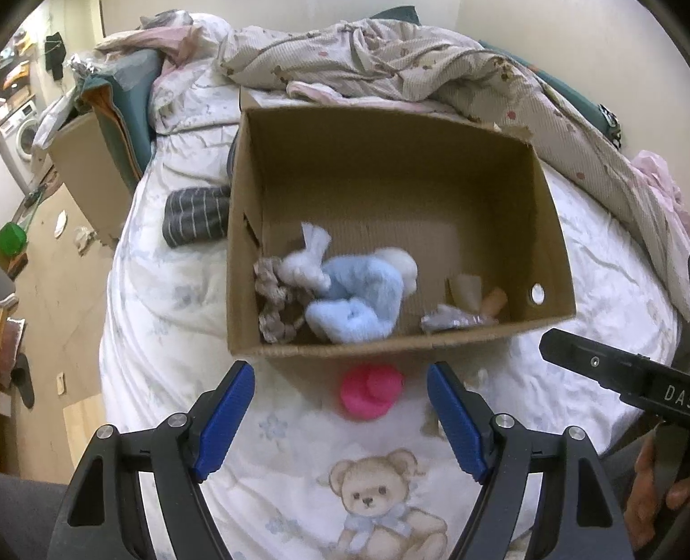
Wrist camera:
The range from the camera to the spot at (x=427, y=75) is 527 mm.
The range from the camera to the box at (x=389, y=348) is 159 mm.
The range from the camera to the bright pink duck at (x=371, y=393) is 199 mm.
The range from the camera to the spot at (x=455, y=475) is 182 mm.
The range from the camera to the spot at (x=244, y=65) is 561 mm.
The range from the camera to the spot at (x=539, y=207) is 226 mm.
